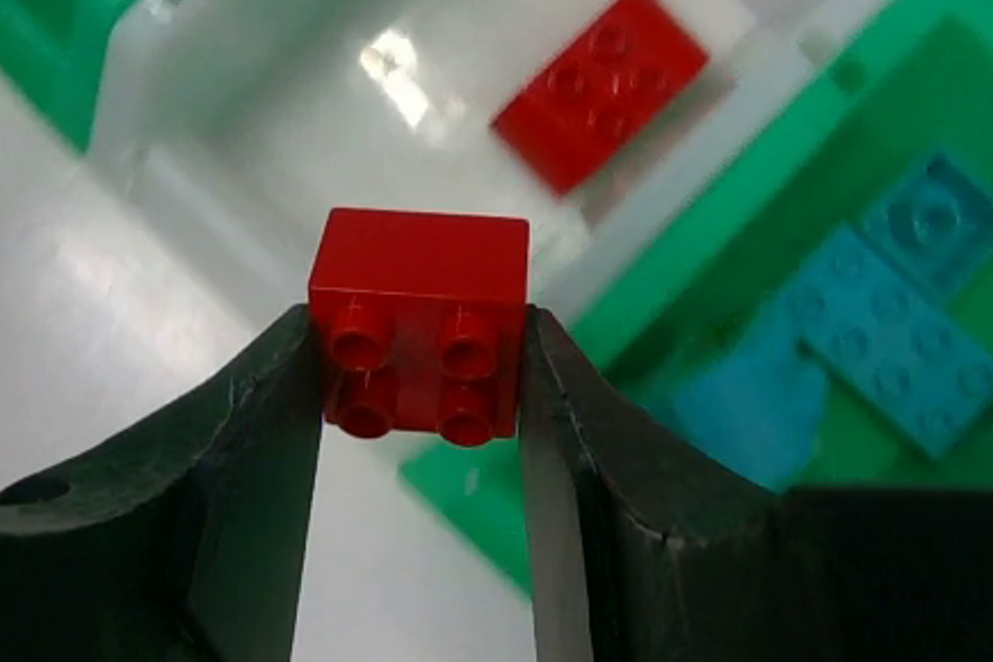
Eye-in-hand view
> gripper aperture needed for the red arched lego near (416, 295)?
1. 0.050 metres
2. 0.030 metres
2
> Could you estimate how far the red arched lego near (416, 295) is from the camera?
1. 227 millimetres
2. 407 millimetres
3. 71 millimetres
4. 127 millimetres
4
